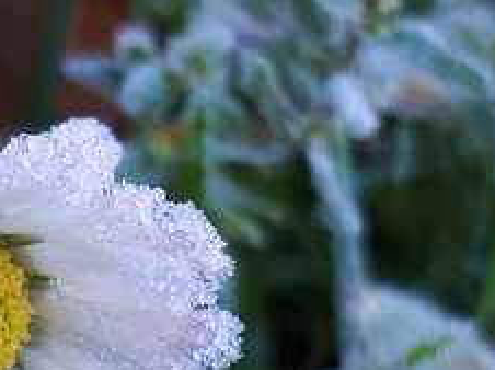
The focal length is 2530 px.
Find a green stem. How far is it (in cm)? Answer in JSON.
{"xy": [340, 222], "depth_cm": 12.1}
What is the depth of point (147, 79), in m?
0.12
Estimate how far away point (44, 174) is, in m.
0.10
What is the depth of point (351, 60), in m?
0.12
